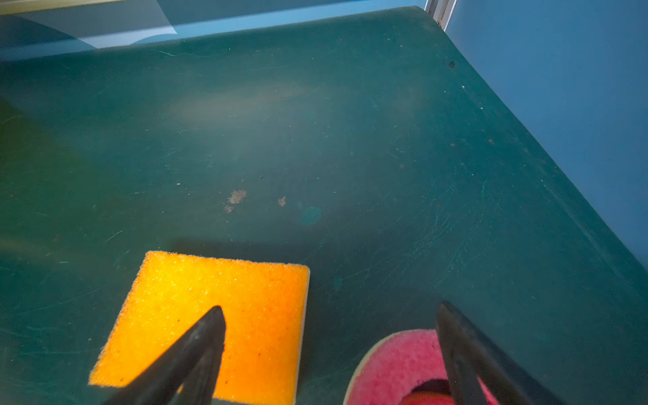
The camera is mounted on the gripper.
Question: I need to line up with the orange sponge. How far sideways?
Answer: 9.5 centimetres left

Question: how much further forward from the fingertips to the orange sponge
Answer: 4.6 centimetres

